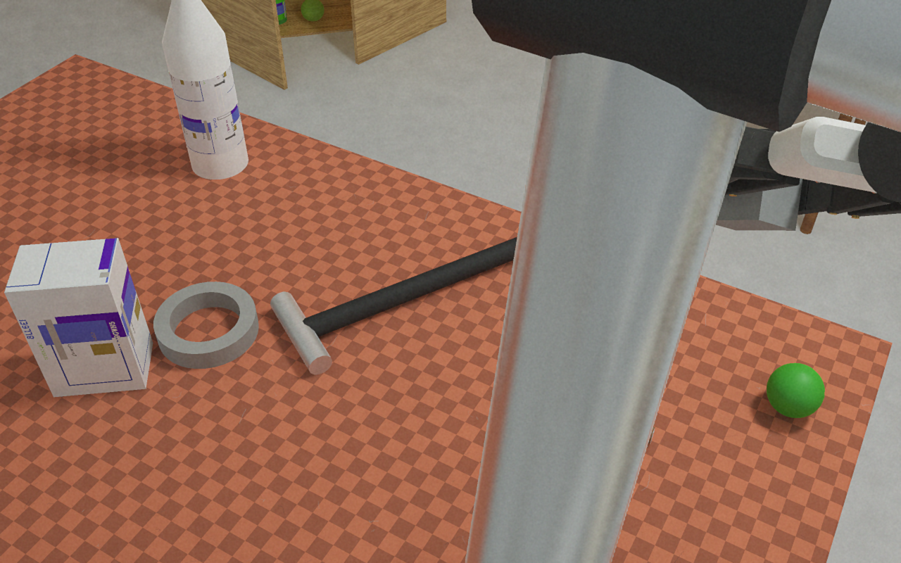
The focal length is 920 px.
[request] Measure the box at column 81, row 316 to the hammer at column 376, row 302, straight line. I need it in inches. Digits only.
[reply] 12.1
[request] Tell me if the box at column 81, row 316 is farther away than the hammer at column 376, row 302.
[reply] no
[request] Estimate the distance from the camera to the ball at column 795, row 390. I need it in inches. Digits only.
[reply] 35.4
[request] Camera-to-point column 384, row 288 range? I need it in inches. Digits only.
[reply] 40.8
[request] If I'm looking through this camera, how far away is point column 65, row 379? I need it in inches. Digits only.
[reply] 36.8
[request] Please tell me the depth of point column 3, row 68 as seen from the camera. I need it in inches. Digits only.
[reply] 111.3
[request] What's the depth of point column 495, row 60 in this frame? I need it in inches. Digits only.
[reply] 112.8
[request] how much further back is point column 125, row 486 compared to point column 576, row 239
I need it in inches. Digits only.
[reply] 21.9
